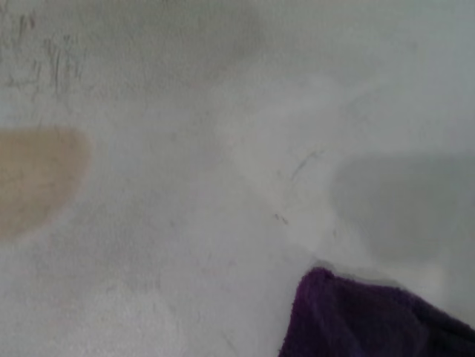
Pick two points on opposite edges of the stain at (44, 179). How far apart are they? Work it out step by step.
True size ≈ 4.6 cm
Endpoints: (44, 128), (44, 222)
Apparent size = 222 - 128 = 94 px
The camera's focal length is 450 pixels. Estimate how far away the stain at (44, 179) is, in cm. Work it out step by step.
Depth = focal length * true size / apparent size = 450 * 4.6 / 94 = 22.0 cm
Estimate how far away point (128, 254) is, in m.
0.20
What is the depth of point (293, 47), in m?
0.24
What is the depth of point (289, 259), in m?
0.21
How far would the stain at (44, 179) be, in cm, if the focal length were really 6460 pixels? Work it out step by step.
Depth = focal length * true size / apparent size = 6460 * 4.6 / 94 = 316.1 cm
